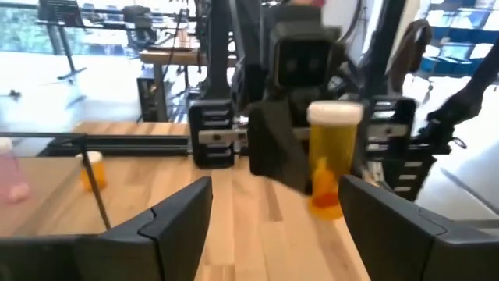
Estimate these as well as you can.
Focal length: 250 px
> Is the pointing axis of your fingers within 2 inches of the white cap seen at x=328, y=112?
Yes.
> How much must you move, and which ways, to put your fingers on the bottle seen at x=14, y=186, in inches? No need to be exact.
It needs 10 inches to the left, 3 inches down and 5 inches forward.
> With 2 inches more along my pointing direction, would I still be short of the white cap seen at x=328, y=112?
No.
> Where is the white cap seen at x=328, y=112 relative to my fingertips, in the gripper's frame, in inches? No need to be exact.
In the end effector's frame, the offset from the fingertips to the white cap seen at x=328, y=112 is 1 inch to the right, 1 inch up and 1 inch forward.
